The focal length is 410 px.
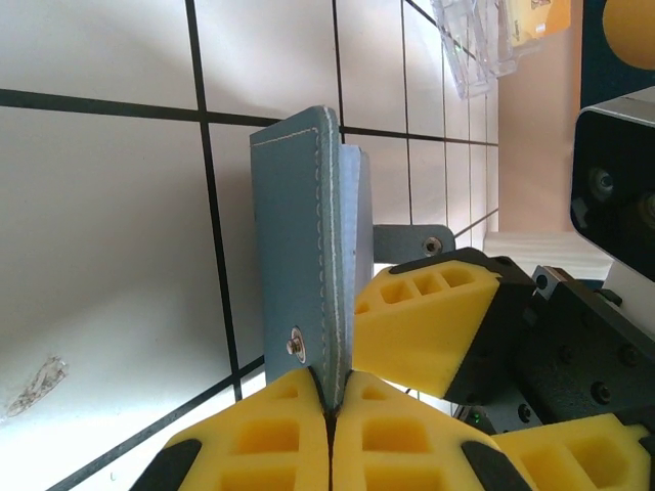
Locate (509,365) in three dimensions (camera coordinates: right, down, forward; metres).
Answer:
(0.073, 0.047, 0.160)

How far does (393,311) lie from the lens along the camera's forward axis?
5.34 inches

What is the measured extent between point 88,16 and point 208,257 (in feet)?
0.261

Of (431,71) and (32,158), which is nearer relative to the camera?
(32,158)

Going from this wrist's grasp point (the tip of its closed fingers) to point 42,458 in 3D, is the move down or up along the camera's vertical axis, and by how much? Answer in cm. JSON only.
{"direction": "down", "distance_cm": 2.0}

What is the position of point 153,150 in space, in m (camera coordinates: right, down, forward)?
(-0.054, -0.031, 0.127)

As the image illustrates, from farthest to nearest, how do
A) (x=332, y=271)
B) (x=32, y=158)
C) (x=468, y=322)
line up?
(x=468, y=322), (x=32, y=158), (x=332, y=271)

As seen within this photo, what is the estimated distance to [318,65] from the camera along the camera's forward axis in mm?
204

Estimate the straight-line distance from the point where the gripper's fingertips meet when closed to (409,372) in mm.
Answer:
67

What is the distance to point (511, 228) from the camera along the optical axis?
0.701 m

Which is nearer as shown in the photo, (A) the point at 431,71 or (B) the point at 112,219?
(B) the point at 112,219

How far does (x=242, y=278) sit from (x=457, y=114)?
350 mm

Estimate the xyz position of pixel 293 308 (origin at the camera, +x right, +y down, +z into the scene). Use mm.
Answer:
(-8, 14, 95)

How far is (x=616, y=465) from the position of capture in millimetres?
87

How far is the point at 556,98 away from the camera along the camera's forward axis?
24.87 inches

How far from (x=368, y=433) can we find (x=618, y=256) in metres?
0.100

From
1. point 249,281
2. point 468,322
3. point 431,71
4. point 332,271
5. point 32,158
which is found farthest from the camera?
point 431,71

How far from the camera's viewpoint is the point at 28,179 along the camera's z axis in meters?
0.098

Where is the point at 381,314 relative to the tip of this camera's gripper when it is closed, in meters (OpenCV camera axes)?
(0.017, -0.012, 0.042)

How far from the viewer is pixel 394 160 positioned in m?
0.289

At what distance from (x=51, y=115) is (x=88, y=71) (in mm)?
17

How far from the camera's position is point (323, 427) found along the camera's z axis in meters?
0.068

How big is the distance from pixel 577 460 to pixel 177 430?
119 millimetres

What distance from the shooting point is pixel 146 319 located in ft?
0.416

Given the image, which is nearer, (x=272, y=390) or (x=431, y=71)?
(x=272, y=390)

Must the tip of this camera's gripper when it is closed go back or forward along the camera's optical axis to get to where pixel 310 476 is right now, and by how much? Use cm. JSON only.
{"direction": "back", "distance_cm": 3.9}

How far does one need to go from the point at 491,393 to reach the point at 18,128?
0.599 feet
